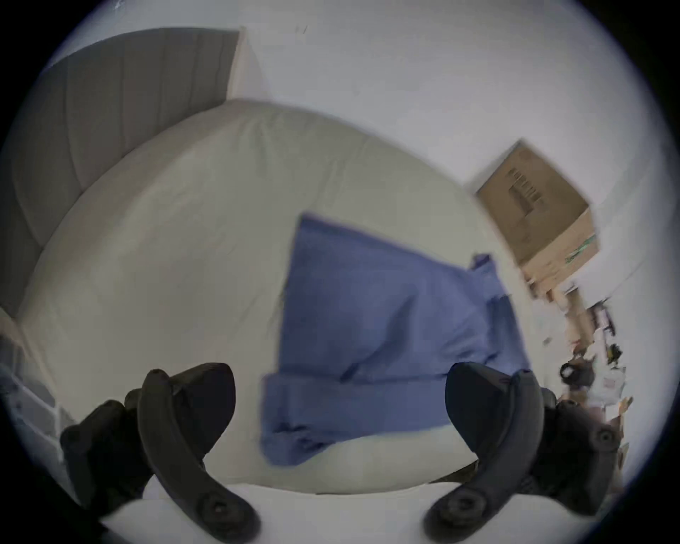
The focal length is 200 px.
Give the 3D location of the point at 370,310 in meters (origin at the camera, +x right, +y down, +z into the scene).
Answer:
(0.045, 0.055, 0.290)

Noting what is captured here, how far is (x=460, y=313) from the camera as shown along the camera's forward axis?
14.15 inches

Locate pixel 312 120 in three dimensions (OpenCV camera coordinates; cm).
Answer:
(-11.3, -62.3, 66.4)

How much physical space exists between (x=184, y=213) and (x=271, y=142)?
0.334 metres

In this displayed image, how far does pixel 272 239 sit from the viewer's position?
0.295m

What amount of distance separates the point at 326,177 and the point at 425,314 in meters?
0.361

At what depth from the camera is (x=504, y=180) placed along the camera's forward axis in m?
0.824

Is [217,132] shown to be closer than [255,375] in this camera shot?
No

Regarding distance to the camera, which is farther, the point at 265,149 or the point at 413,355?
the point at 265,149

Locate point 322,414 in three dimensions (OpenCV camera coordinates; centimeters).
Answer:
(-2.0, 16.2, 19.2)

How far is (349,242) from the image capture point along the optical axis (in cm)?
34.3

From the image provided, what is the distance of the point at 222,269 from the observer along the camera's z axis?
0.790 ft

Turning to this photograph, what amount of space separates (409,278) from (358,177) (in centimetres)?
30.3

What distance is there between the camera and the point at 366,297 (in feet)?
0.979

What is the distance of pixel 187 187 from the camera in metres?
0.285

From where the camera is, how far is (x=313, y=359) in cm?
22.6

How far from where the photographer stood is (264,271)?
26.3 cm

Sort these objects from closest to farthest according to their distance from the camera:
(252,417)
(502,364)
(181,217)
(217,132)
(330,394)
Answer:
1. (252,417)
2. (330,394)
3. (181,217)
4. (502,364)
5. (217,132)

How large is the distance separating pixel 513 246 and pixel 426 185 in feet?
1.870

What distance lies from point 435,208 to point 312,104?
743 mm

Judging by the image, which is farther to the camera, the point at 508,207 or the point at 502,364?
the point at 508,207

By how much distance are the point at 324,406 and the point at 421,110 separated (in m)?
1.133

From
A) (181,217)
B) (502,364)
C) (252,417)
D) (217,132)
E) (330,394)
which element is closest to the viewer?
(252,417)
